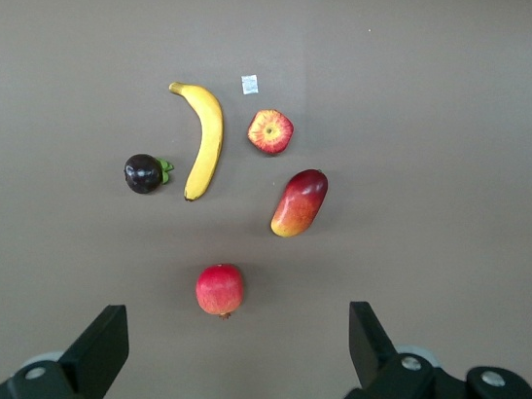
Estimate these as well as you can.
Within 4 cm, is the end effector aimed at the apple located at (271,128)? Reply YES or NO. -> NO
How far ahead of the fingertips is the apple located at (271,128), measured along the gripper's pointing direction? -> About 41.3 cm
